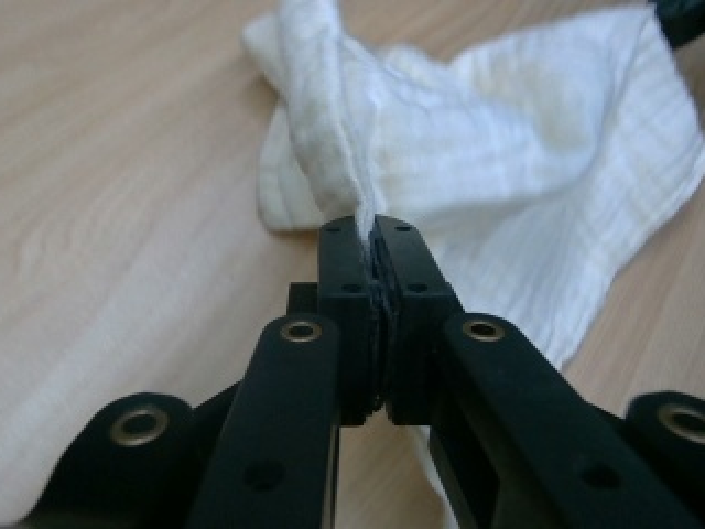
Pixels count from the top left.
How far away from the viewer does the spot at (452,150) sit? In millimeters, please. A rough figure will do. Just the number. Answer: 182
Depth reading at the spot at (651,80)? In millimeters, please. A rough figure will do. Just the number. Answer: 222
What's the straight distance from the spot at (261,212) over to the spot at (3,225)? In millimeters, please. A rough figure will do. Just the number. Answer: 92
does the spot at (3,225) exceed 300 millimetres in distance from the camera
Return a boolean. Answer: false
Depth reading at the spot at (254,36)? In millimeters, please. A rough figure will do. Just the number. Answer: 210
Can you measure the spot at (258,214) to the spot at (254,36)? In millimeters, please. A rough figure will do. Just the number. Answer: 85
what depth is the spot at (258,214) at
In millimeters, please. A rough figure will do. Just the number. Answer: 187
